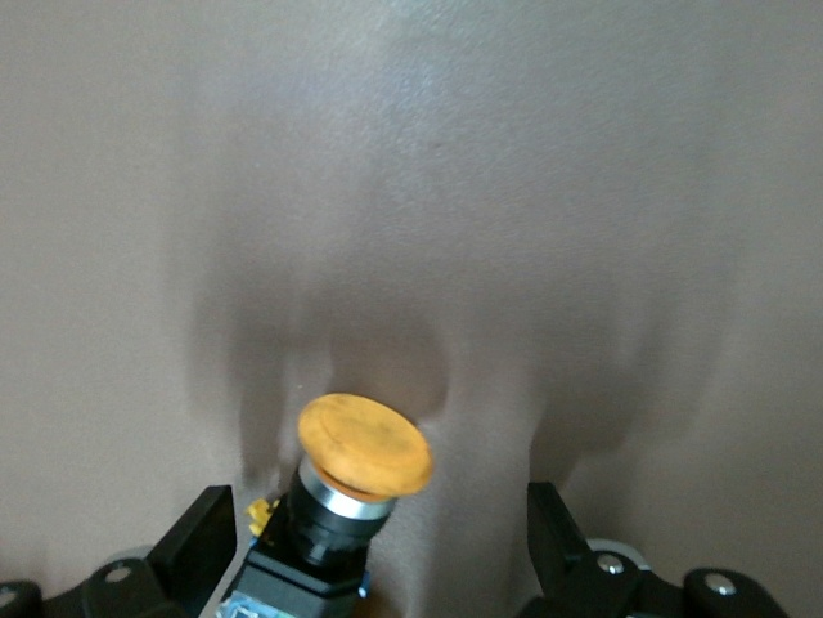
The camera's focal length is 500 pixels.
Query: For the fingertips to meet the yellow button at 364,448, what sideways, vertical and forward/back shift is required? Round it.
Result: left: 0 cm, then up: 3 cm, then back: 4 cm
